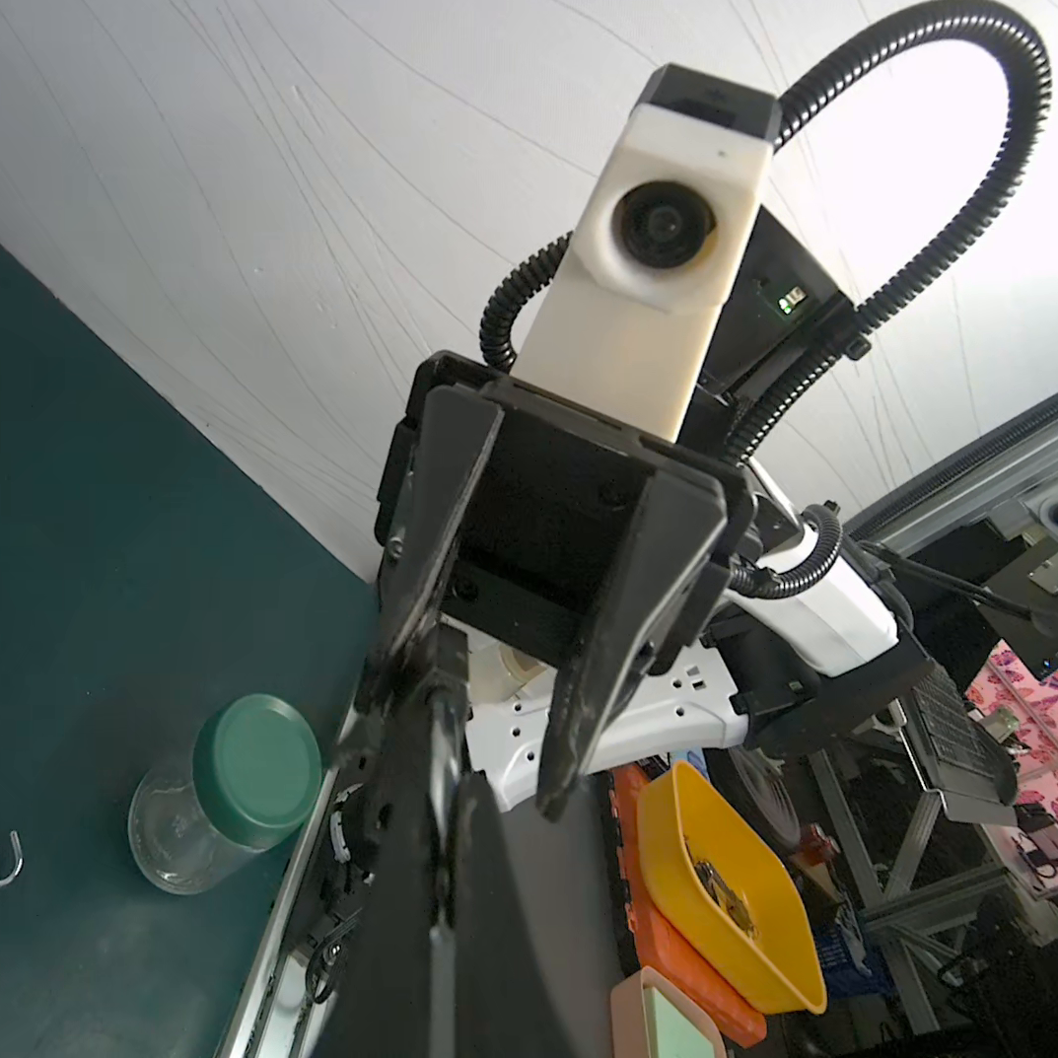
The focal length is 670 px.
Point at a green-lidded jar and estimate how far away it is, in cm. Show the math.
Pixel: (229, 794)
Edges: (142, 870), (309, 726)
Size in the image = sqrt((309 - 142)^2 + (870 - 726)^2) = 221 px
Real size ≈ 13.7 cm
Depth = focal length * real size / size in the image = 670 * 13.7 / 221 = 41.5 cm
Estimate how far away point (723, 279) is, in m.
0.15
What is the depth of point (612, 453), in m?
0.17
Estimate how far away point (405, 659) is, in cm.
13.2
